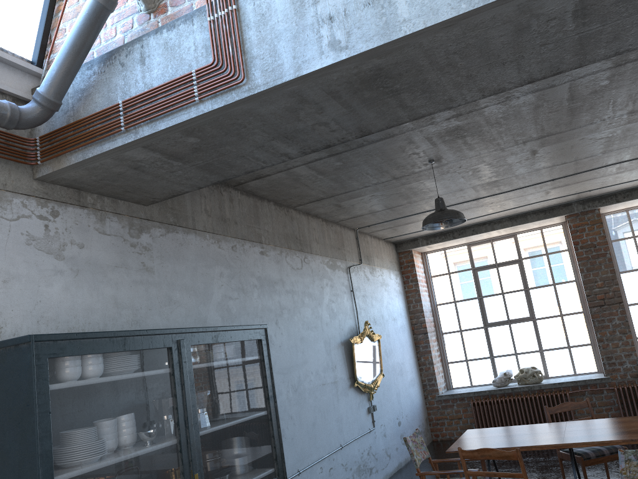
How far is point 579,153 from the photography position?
689 cm

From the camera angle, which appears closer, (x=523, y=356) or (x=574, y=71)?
(x=574, y=71)

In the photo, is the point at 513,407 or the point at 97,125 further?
the point at 513,407

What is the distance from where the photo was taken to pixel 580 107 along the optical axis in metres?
5.35

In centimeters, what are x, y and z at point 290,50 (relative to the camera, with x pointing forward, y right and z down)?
(299, -15, -102)

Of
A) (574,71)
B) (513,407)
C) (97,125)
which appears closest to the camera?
(97,125)

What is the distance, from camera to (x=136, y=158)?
371 centimetres

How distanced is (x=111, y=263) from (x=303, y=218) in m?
3.64

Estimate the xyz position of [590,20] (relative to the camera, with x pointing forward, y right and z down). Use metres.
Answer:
(2.84, 1.39, -1.12)

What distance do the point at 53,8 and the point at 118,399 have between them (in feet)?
9.26

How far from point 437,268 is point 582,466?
6.21 m

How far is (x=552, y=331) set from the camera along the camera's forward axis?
10.6 meters

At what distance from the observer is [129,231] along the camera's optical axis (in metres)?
4.51

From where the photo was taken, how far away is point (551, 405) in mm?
9566

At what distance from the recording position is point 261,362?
15.8ft

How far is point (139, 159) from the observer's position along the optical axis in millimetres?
3738

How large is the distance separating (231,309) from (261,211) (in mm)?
1462

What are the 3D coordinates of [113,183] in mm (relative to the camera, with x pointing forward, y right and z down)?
(4104, -1525, -414)

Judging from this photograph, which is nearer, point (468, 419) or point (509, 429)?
point (509, 429)

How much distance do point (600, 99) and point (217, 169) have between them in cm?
369

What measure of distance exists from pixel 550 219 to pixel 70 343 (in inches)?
360

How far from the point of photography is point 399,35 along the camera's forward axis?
272 centimetres

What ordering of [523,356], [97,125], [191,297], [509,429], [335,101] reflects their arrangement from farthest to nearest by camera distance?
[523,356] → [509,429] → [191,297] → [97,125] → [335,101]
